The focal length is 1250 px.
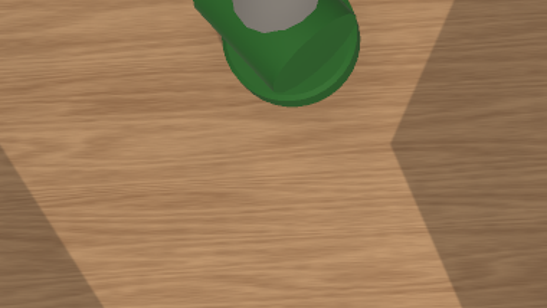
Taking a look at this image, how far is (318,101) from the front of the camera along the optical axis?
1.070 metres

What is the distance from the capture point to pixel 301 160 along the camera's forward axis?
107.0cm

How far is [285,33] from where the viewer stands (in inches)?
36.90

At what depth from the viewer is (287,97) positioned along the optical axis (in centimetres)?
104.6

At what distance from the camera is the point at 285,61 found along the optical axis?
37.01 inches

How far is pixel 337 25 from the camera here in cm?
95.7

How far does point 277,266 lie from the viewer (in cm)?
106.0

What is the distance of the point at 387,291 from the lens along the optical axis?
1.041 meters
